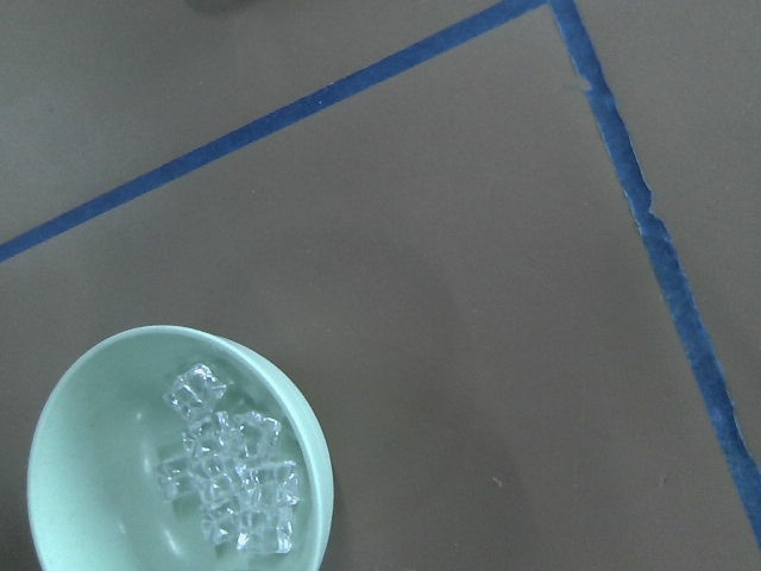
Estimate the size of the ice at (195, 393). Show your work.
Physical size ≈ 2.3 cm
Opposite edges: (178, 375), (212, 410)
Apparent size = √((212 - 178)² + (410 - 375)²) = 49 px
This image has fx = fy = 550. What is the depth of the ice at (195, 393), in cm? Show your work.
Distance from the camera = focal length · physical size / apparent size = 550 · 2.3 / 49 = 25.8 cm
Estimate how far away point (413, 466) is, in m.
0.245
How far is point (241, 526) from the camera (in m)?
0.254
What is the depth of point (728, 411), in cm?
21.0
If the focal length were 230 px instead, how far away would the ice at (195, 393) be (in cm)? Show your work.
Distance from the camera = focal length · physical size / apparent size = 230 · 2.3 / 49 = 10.8 cm
